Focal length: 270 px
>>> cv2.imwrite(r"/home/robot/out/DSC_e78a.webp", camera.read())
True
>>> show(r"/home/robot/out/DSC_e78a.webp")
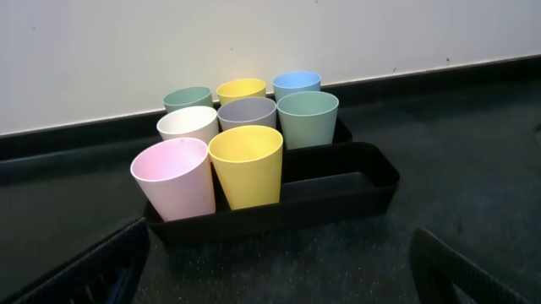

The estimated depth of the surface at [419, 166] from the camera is 35.9 cm.
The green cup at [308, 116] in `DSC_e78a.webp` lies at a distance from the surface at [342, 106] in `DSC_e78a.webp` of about 24.3 cm.
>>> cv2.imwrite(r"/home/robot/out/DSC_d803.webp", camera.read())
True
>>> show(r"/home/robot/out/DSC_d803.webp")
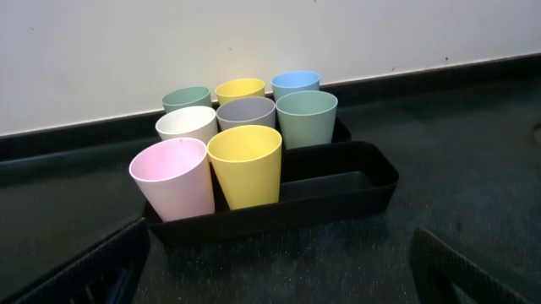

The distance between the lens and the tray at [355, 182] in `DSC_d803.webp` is 34.4 cm.
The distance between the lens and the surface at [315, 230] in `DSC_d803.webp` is 29.0 cm.
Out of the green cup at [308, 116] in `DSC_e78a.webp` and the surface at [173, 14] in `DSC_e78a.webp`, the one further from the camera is the surface at [173, 14] in `DSC_e78a.webp`.
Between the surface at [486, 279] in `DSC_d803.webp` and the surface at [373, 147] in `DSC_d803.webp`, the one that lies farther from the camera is the surface at [373, 147] in `DSC_d803.webp`.
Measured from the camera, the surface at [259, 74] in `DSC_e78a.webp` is 53.3 cm away.
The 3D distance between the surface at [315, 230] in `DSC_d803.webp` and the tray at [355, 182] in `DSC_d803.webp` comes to 9.2 cm.
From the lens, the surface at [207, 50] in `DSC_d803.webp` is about 50.0 cm away.
